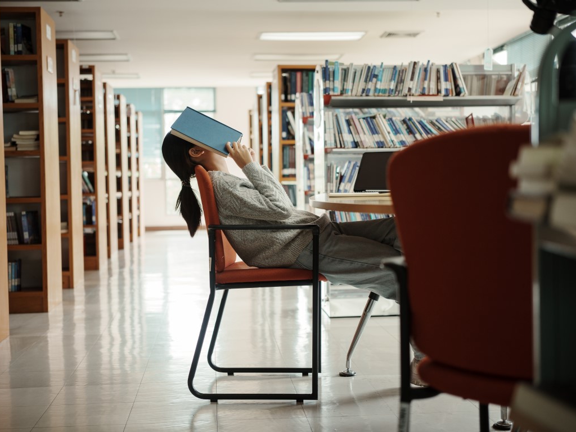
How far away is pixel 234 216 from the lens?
2341mm

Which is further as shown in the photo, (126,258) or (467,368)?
(126,258)

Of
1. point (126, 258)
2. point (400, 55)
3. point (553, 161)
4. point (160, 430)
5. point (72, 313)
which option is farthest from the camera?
point (400, 55)

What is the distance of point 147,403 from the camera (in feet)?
7.72

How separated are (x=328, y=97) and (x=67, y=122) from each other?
2.45 m

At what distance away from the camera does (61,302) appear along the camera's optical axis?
4643mm

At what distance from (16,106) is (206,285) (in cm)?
209

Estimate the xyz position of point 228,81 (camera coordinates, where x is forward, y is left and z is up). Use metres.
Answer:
(12.27, 1.21, 2.72)

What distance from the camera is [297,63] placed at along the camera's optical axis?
1002 cm

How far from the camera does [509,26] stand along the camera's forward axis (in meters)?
7.84

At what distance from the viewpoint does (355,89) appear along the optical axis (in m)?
4.17

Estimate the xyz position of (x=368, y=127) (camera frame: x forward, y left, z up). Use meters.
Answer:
(4.25, -0.56, 0.62)

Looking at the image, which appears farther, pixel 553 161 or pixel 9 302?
pixel 9 302

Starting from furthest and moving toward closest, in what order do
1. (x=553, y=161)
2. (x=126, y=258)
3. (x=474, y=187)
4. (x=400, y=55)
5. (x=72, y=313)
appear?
(x=400, y=55) > (x=126, y=258) > (x=72, y=313) > (x=474, y=187) > (x=553, y=161)

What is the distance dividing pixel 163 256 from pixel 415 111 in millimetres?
4316

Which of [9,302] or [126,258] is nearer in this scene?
[9,302]

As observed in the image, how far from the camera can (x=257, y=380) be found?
2.62m

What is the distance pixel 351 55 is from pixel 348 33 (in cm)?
151

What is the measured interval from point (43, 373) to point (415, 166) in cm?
230

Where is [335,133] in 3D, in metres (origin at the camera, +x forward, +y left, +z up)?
(4.23, -0.33, 0.57)

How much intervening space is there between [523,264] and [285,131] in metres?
6.01

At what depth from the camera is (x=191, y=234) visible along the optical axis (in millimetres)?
2548

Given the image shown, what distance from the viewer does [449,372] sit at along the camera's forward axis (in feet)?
3.80
